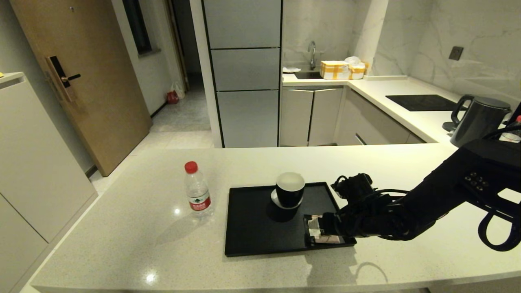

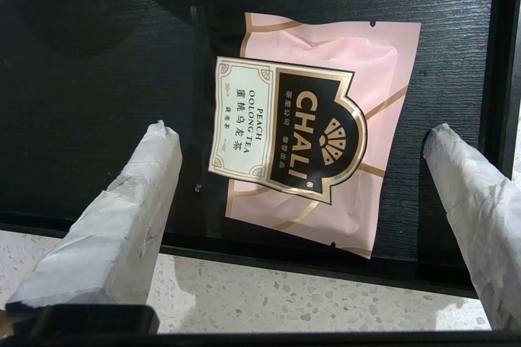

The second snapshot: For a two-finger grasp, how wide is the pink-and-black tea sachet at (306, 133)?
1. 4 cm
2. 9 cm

2. 9 cm

